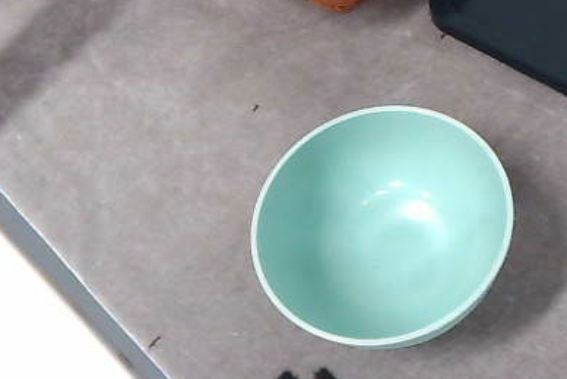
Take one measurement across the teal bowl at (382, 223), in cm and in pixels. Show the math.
Real span ~ 11.7 cm
Edges: (252, 226), (512, 226)
Span in the image = 512 - 252 = 260 px
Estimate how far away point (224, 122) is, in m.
0.420
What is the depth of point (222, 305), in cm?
36.6
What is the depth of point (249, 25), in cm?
44.9
